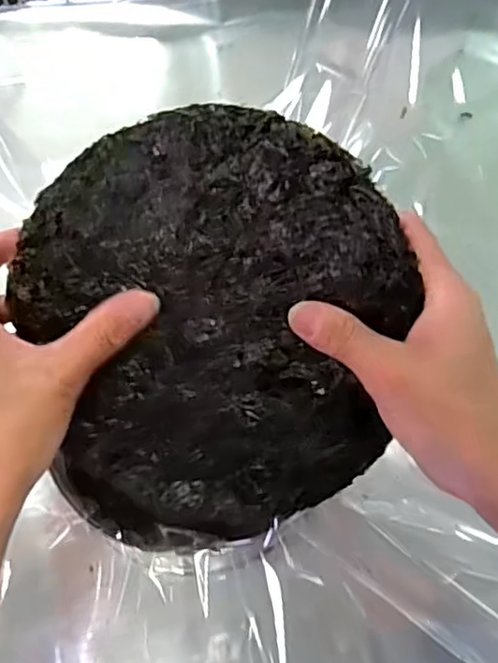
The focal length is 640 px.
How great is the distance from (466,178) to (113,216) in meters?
0.405

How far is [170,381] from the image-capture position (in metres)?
0.323

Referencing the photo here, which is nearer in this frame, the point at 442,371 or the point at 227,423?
the point at 442,371

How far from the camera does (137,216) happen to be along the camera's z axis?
30.6 centimetres

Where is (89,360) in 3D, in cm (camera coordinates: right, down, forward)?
(-7.2, 1.3, 28.7)

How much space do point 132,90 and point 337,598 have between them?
1.605 ft

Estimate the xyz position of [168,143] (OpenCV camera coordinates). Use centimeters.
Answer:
(-3.7, -8.5, 29.2)

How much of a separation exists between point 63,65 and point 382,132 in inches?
12.97

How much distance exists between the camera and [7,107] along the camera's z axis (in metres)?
0.599

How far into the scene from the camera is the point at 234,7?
0.675 meters

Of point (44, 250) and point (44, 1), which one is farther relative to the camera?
point (44, 1)

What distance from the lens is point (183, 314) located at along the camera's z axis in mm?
316

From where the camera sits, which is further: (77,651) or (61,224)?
(77,651)

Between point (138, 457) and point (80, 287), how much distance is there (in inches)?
3.64

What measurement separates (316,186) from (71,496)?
0.698 ft

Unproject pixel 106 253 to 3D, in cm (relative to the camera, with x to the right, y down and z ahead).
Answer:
(-7.0, -3.8, 31.3)

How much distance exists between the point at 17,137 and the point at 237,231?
0.382 meters

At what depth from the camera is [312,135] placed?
0.272 m

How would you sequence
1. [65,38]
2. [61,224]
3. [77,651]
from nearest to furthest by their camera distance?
[61,224] → [77,651] → [65,38]

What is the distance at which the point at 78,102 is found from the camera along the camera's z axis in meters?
0.614

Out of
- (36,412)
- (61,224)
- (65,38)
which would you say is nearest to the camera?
(36,412)

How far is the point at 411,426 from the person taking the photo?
0.279 m

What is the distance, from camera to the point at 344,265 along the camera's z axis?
288mm
